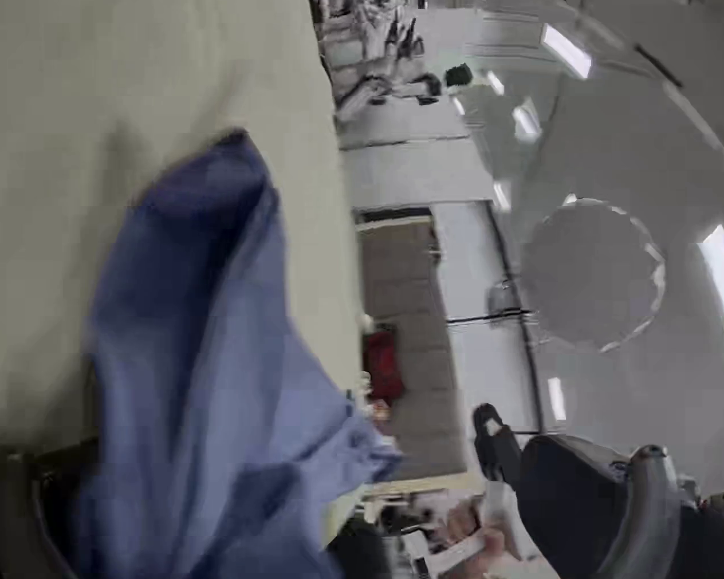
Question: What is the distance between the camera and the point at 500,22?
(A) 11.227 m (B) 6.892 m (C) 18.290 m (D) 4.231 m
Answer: D

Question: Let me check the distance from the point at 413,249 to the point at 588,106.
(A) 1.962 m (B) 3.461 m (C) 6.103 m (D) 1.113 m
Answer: C

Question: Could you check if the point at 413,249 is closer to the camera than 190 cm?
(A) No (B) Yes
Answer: B

